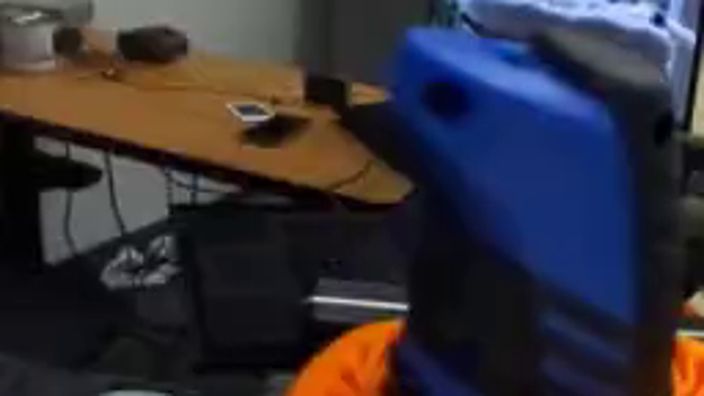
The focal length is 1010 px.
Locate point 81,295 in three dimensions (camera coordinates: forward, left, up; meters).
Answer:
(1.685, 0.426, -0.159)

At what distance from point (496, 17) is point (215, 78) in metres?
0.605

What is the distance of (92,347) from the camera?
1.544 m

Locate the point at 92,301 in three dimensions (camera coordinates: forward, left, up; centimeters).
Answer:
(167.6, 40.7, -16.7)

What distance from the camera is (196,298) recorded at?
0.923 m

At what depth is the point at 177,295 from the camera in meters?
2.488

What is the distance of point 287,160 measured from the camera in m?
1.565

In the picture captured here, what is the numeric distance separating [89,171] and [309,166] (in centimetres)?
47.6

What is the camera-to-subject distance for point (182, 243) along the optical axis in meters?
1.040

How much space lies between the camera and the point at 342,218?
1118 mm

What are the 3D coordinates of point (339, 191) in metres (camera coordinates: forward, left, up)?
(1.450, 0.015, 0.009)

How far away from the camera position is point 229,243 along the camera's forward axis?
3.428ft

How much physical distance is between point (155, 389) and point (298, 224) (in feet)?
2.188

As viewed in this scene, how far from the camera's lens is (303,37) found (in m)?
3.188

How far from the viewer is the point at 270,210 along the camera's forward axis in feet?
3.706
